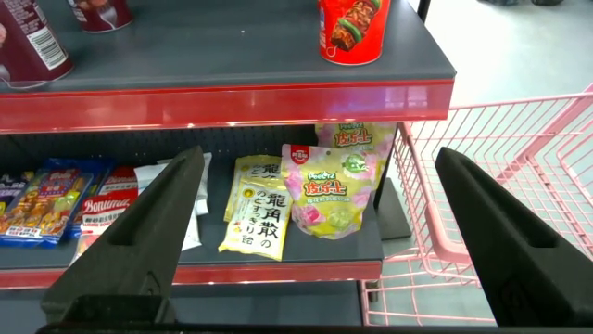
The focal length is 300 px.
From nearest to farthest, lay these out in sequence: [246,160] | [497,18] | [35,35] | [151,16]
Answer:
[35,35] → [151,16] → [246,160] → [497,18]

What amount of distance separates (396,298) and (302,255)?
22.87 inches

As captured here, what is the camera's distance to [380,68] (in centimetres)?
30.3

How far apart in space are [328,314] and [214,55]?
32.23 inches

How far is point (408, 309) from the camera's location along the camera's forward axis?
0.993m

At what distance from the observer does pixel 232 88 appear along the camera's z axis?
29.9cm

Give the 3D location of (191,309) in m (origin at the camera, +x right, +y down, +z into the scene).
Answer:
(-0.314, 0.433, 0.924)

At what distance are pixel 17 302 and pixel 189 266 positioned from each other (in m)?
0.755

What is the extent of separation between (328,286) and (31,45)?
895 millimetres

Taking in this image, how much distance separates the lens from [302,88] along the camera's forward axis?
0.979 feet

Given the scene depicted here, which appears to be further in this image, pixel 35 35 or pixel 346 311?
pixel 346 311

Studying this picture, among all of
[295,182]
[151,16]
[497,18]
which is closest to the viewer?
[151,16]

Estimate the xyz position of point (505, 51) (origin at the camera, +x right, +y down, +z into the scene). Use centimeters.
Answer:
(150.9, -82.7, 216.1)

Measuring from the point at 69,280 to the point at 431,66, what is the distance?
325 mm

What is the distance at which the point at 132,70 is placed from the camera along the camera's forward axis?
323 millimetres

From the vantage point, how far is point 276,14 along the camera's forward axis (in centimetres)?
42.1

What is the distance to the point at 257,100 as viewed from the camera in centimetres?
30.2

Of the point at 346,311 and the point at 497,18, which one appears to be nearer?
the point at 346,311

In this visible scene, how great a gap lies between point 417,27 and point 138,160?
726mm

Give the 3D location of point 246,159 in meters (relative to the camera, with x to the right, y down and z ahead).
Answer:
(-0.122, -0.020, 0.778)

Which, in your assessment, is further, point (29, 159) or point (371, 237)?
point (29, 159)

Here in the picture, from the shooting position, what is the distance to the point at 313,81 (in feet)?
0.977

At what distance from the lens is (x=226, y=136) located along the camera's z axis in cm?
74.4
